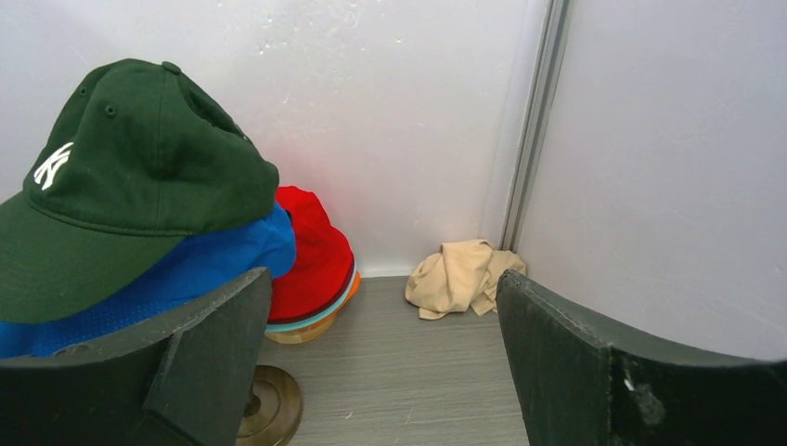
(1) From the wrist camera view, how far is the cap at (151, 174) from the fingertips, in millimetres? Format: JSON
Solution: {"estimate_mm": 229}
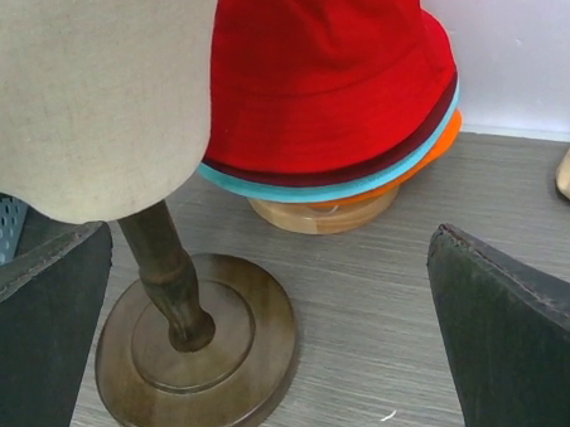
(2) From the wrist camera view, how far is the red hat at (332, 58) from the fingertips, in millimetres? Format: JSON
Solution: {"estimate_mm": 223}
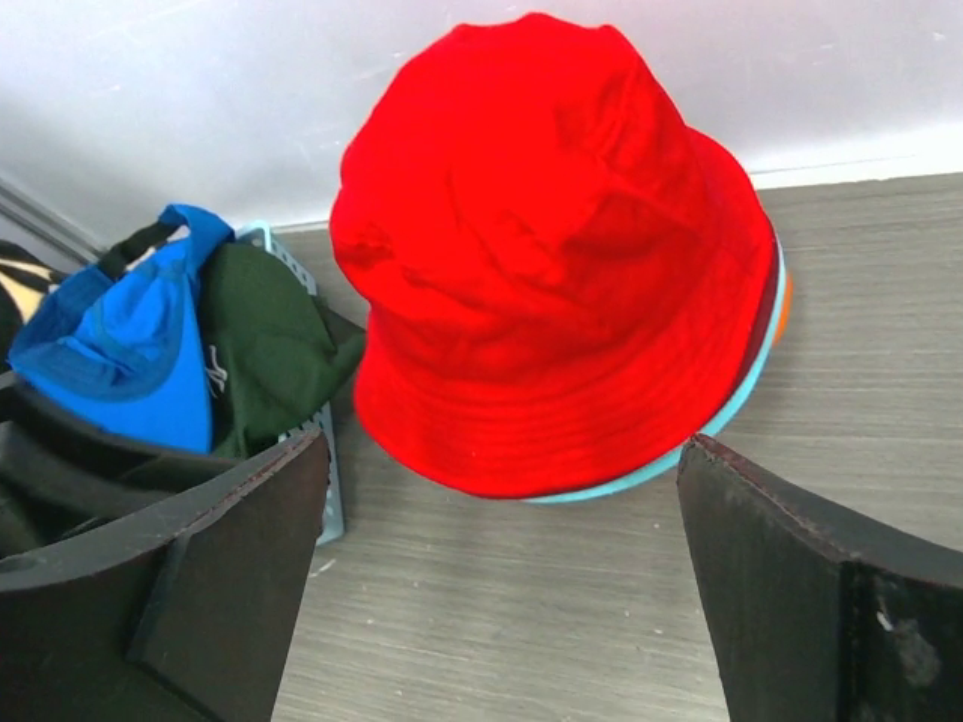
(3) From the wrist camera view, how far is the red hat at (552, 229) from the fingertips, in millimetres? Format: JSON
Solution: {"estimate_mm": 116}
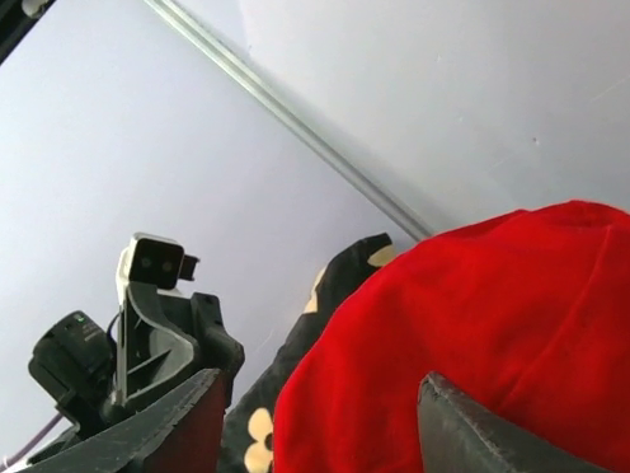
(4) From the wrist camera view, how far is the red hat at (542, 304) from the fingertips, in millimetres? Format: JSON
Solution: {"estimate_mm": 63}
